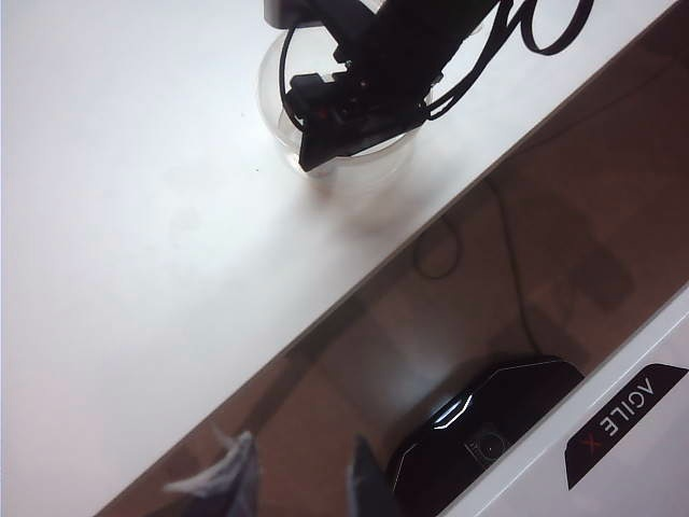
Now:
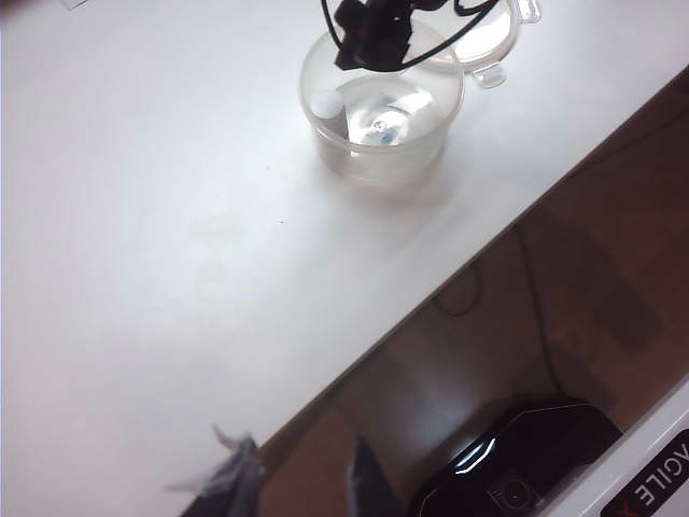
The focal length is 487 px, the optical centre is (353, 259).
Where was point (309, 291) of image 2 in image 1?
[285, 239]
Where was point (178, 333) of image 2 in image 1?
[154, 281]
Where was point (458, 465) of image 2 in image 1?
[436, 422]
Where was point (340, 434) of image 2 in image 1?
[322, 395]
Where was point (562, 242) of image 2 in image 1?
[540, 206]
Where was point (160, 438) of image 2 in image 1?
[139, 383]
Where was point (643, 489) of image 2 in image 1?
[607, 421]
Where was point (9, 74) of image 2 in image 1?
out of view
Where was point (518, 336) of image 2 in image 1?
[496, 298]
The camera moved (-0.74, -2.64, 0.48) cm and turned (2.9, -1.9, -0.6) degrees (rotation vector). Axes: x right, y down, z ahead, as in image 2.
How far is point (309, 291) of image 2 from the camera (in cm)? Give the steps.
Same point in image 1: (285, 239)
Lens distortion: small
Without the rotation = (285, 239) rotated by (-2.9, 1.9, 0.6) degrees = (302, 263)
Parallax in y = 263 - 291 = -28 px
Pixels from centre = 263 - 259 = 4 px
Depth = (focal length * move down - pixels from centre * move ahead) / parallax = (487 * (-2.64) - 4 * 0.48) / (-28) = (-1285.68 - 1.92) / (-28) = -1287.6 / (-28) = 46.0 cm
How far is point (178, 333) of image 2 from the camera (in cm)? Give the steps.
Same point in image 1: (154, 281)
Lens distortion: small
Without the rotation = (154, 281) rotated by (-2.9, 1.9, 0.6) degrees = (172, 303)
Parallax in y = 303 - 333 = -30 px
Pixels from centre = 303 - 259 = 44 px
Depth = (focal length * move down - pixels from centre * move ahead) / parallax = (487 * (-2.64) - 44 * 0.48) / (-30) = (-1285.68 - 21.12) / (-30) = -1306.8 / (-30) = 43.6 cm
